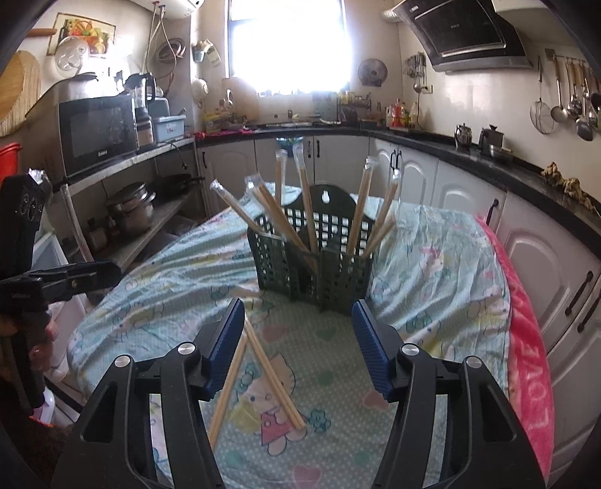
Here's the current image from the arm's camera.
What is the distance between the camera and the green basket located at (x=312, y=263)? -> about 295 millimeters
Can you tell if pixel (x=214, y=435) is closer to the camera than the cloth-covered counter located at (x=432, y=263)? (yes/no) -> yes
What's the camera depth reading for pixel (x=408, y=86)? -> about 1551 millimeters
Find the depth of pixel (x=366, y=237). -> about 312 millimeters
Give the depth of pixel (x=242, y=113) relative to the camera. -> about 1775 millimeters
Estimate the distance that separates the cloth-covered counter located at (x=432, y=263) and the green basket located at (x=312, y=263). -> about 261 millimeters
